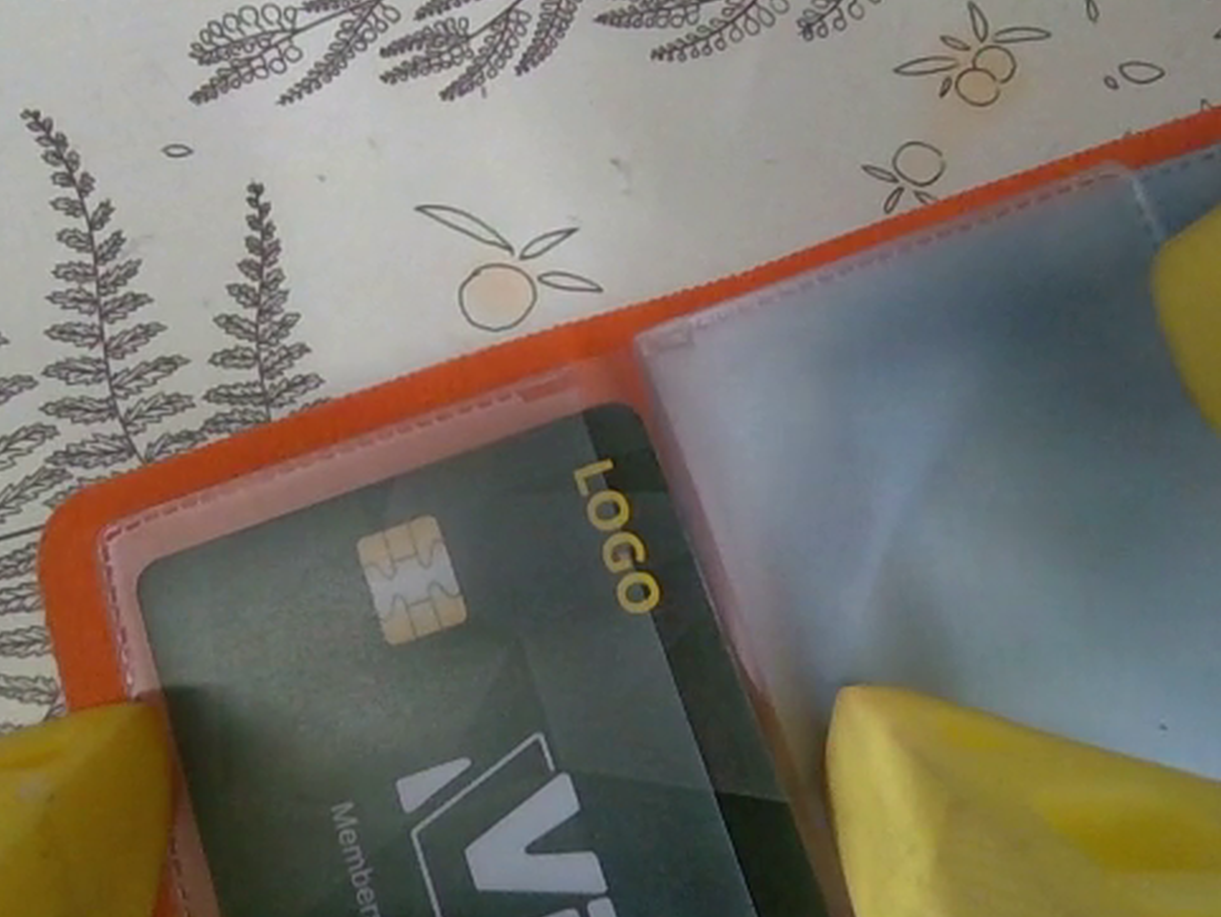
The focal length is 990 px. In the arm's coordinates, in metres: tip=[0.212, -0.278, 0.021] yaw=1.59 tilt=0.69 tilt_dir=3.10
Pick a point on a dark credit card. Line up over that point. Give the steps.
Dark credit card: pixel (525, 738)
Where the gripper would land: (498, 745)
Offset right in the image ≈ 0.003 m
Offset up in the image ≈ 0.001 m
Image right, in the arm's axes = (cos(yaw), sin(yaw)) = (cos(1.59), sin(1.59)) = (-0.019, 1.000)
Image up, in the arm's axes = (-sin(yaw), cos(yaw)) = (-1.000, -0.019)
Move = offset right × image right + offset up × image up = 0.003 × (-0.019, 1.000) + 0.001 × (-1.000, -0.019) = (-0.001, 0.003) m
Target = tip + move = (0.212, -0.278) + (-0.001, 0.003) = (0.211, -0.275) m
Length of the move = √((-0.001)² + 0.003²) = 0.003 m
Lined up before moving (within 0.02 m)? 0.003 < 0.02, so yes
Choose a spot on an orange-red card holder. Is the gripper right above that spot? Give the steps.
Orange-red card holder: pixel (322, 442)
Where the gripper would land: (498, 745)
Offset right in the image ≈ -0.017 m
Offset up in the image ≈ 0.029 m
Image right, in the arm's axes = (cos(yaw), sin(yaw)) = (cos(1.59), sin(1.59)) = (-0.019, 1.000)
Image up, in the arm's axes = (-sin(yaw), cos(yaw)) = (-1.000, -0.019)
Move = offset right × image right + offset up × image up = -0.017 × (-0.019, 1.000) + 0.029 × (-1.000, -0.019) = (-0.029, -0.018) m
Target = tip + move = (0.212, -0.278) + (-0.029, -0.018) = (0.183, -0.296) m
Length of the move = √((-0.029)² + (-0.018)²) = 0.034 m
Lined up (within 0.02 m)? 0.034 ≥ 0.02, so no
